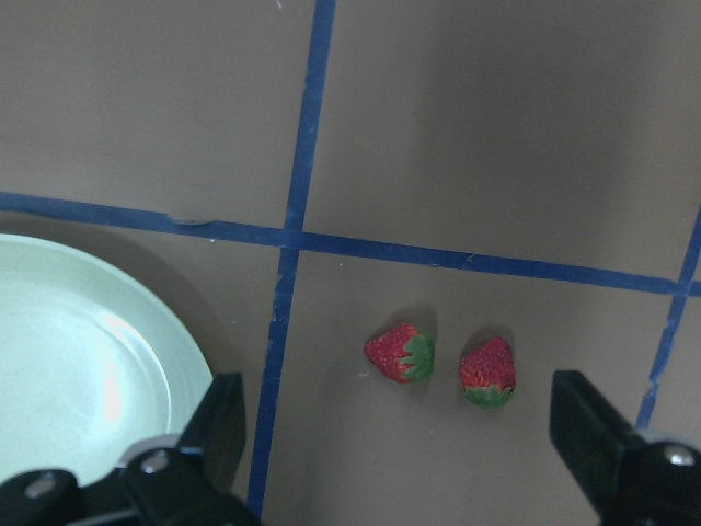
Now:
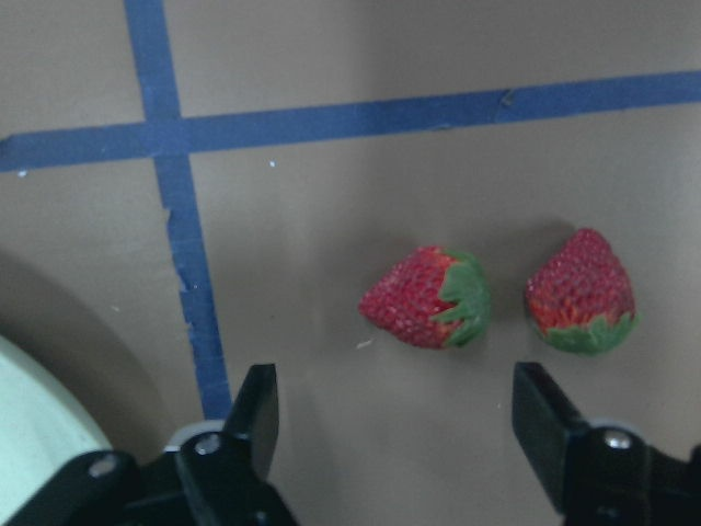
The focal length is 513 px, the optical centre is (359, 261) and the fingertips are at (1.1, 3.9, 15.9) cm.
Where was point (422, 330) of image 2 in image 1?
[390, 364]
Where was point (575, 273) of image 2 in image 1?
[486, 359]
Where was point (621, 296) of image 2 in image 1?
[507, 377]
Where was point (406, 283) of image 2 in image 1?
[389, 339]
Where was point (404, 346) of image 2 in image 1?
[378, 375]
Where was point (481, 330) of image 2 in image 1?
[423, 375]
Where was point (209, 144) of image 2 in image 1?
[312, 247]
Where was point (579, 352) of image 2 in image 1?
[480, 404]
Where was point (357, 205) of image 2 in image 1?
[378, 294]
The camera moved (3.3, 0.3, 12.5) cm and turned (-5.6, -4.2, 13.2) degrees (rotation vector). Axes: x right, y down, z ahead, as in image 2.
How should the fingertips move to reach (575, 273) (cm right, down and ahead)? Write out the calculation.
In image 1: (486, 359)
Lens distortion: small
Corrected for the turn = (486, 359) rotated by (5.6, 4.2, -13.2) degrees = (538, 274)
Parallax in x = 538 - 575 = -37 px
Pixels from centre = 538 - 359 = 179 px
Depth = (focal length * move right - pixels from centre * move ahead) / parallax = (513 * 3.3 - 179 * 12.5) / (-37) = (1692.9 - 2237.5) / (-37) = -544.6 / (-37) = 14.7 cm
Right of the camera = (x - centre x) * depth / focal length = (575 - 359) * 14.7 / 513 = 6.2 cm
Down from the camera = (y - centre y) * depth / focal length = (273 - 261) * 14.7 / 513 = 0.3 cm
From the fingertips = (right, down, depth) - fingertips = (6.2, 0.3, 14.7) - (1.1, 3.9, 15.9) = (5.1, -3.6, -1.2) cm
Between the fingers? no
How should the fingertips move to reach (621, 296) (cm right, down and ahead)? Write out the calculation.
In image 1: (507, 377)
Lens distortion: small
Corrected for the turn = (507, 377) rotated by (5.6, 4.2, -13.2) degrees = (563, 287)
Parallax in x = 563 - 621 = -58 px
Pixels from centre = 563 - 359 = 204 px
Depth = (focal length * move right - pixels from centre * move ahead) / parallax = (513 * 3.3 - 204 * 12.5) / (-58) = (1692.9 - 2550) / (-58) = -857.1 / (-58) = 14.8 cm
Right of the camera = (x - centre x) * depth / focal length = (621 - 359) * 14.8 / 513 = 7.6 cm
Down from the camera = (y - centre y) * depth / focal length = (296 - 261) * 14.8 / 513 = 1.0 cm
From the fingertips = (right, down, depth) - fingertips = (7.6, 1.0, 14.8) - (1.1, 3.9, 15.9) = (6.5, -2.9, -1.1) cm
Between the fingers? no
